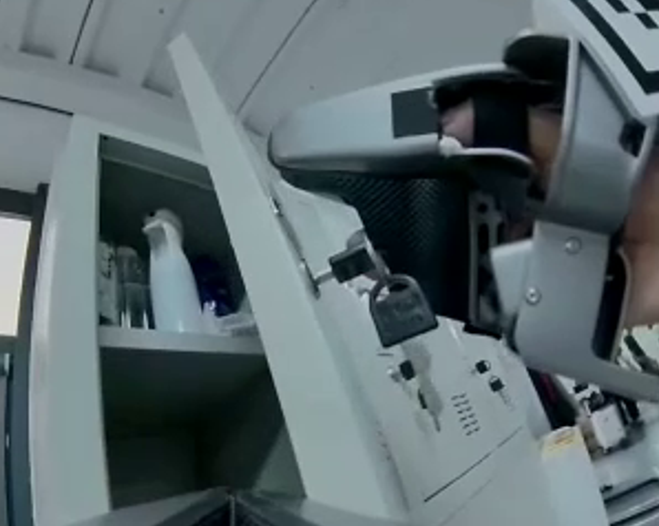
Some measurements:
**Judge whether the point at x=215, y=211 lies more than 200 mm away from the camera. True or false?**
True.

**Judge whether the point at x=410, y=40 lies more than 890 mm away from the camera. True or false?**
True.

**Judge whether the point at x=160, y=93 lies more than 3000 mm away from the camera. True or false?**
False.

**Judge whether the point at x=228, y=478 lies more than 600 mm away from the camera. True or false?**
False.

